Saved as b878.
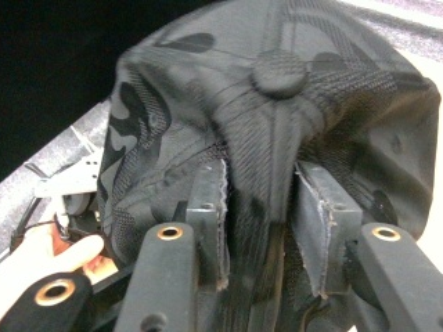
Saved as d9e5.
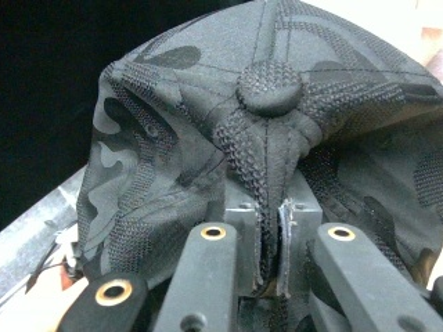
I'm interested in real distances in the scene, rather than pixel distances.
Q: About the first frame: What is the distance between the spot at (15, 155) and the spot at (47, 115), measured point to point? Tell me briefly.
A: It comes to 21.7 cm.
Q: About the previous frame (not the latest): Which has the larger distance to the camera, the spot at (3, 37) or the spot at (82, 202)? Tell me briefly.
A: the spot at (3, 37)
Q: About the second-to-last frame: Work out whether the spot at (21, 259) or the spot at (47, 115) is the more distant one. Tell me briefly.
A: The spot at (47, 115) is the more distant one.
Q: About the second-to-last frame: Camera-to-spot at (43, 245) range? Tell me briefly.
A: It's roughly 30.8 cm from the lens.
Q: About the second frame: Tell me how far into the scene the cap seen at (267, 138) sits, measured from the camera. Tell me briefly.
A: 8.7 cm, roughly.
